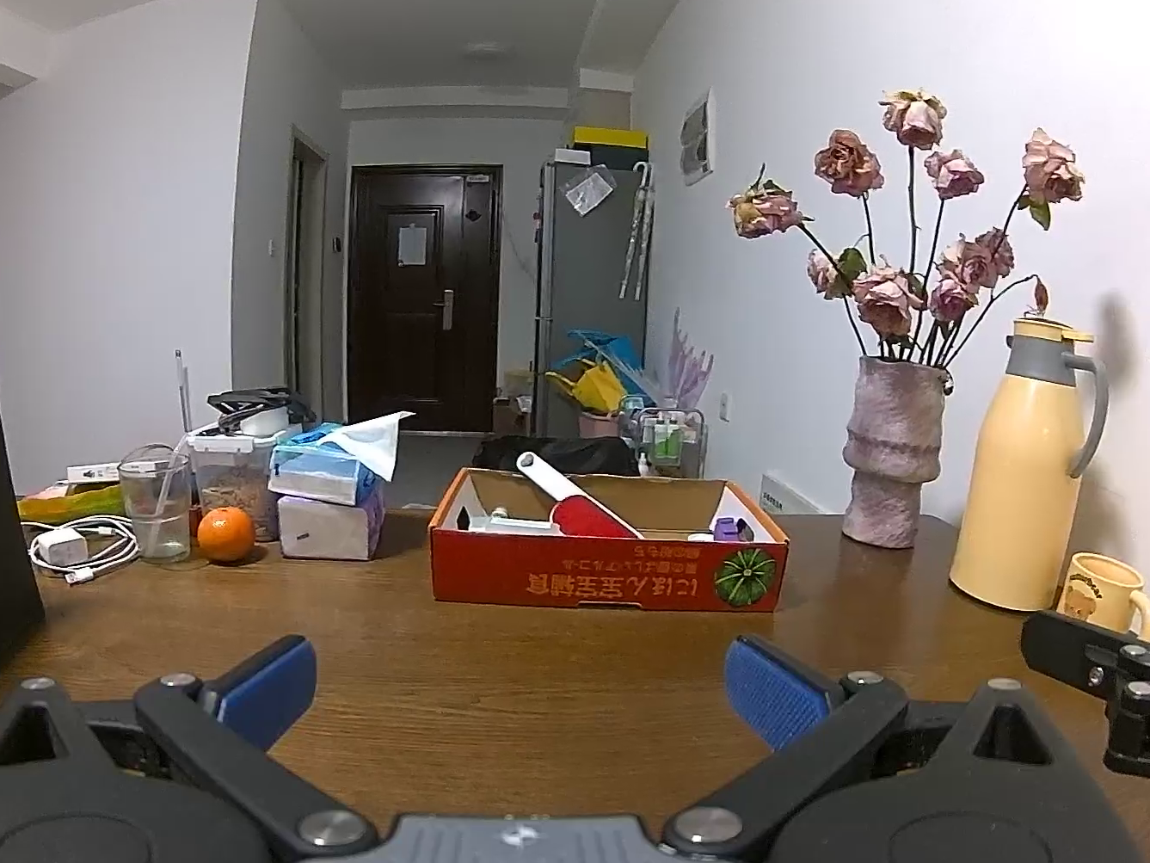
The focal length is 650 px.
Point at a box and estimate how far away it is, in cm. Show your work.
Position in the image: (666, 570)
Edge pixels: (430, 533), (787, 550)
Size in the image = sqrt((787 - 430)**2 + (550 - 533)**2) = 357 px
True size ~ 32.2 cm
Depth = focal length * true size / size in the image = 650 * 32.2 / 357 = 58.6 cm
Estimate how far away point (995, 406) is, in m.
0.561
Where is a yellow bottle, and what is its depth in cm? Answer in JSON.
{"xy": [1034, 449], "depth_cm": 50.7}
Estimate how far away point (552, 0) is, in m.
2.697
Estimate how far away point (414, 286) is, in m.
4.736
